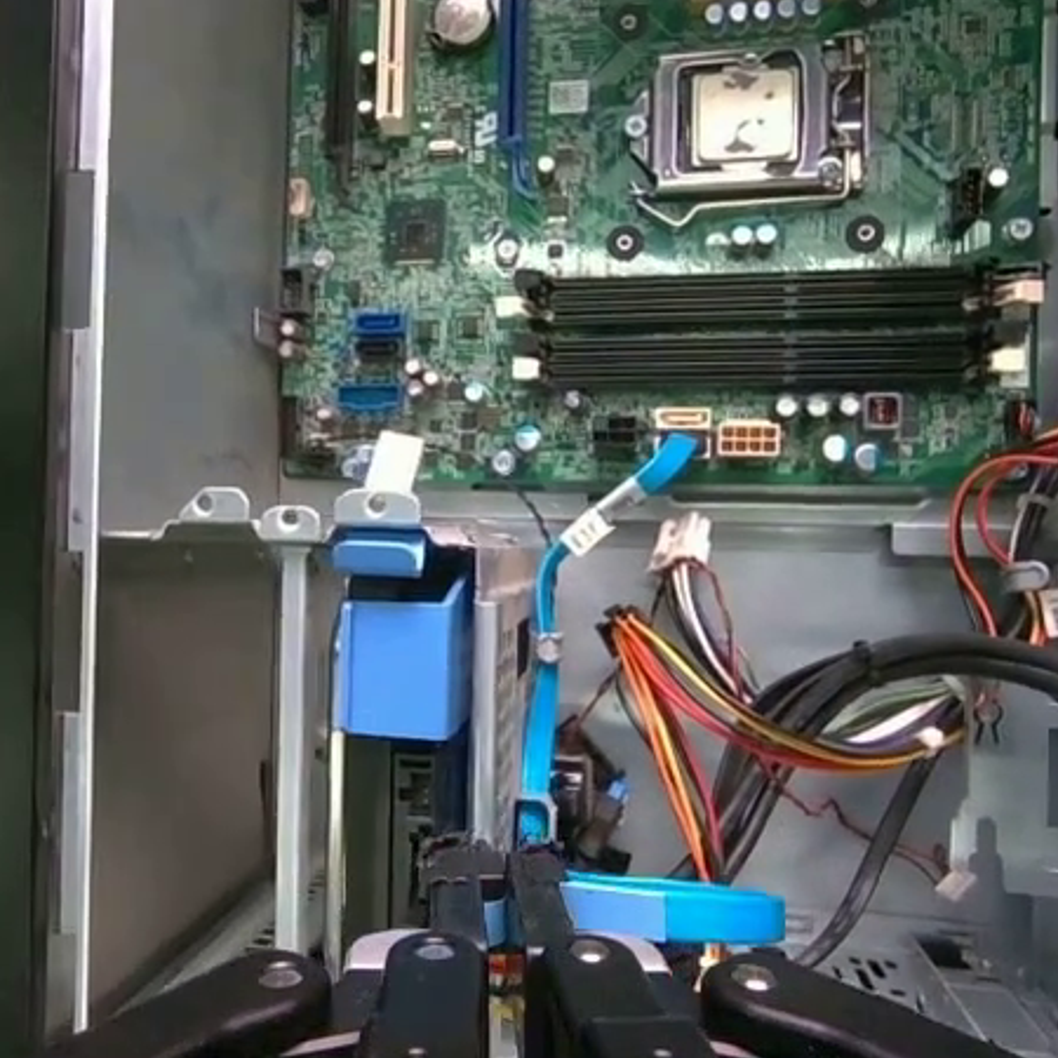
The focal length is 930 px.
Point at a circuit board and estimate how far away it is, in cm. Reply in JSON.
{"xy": [619, 198], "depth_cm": 31.8}
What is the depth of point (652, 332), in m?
0.312
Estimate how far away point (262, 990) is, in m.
0.104
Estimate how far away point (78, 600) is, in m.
0.191
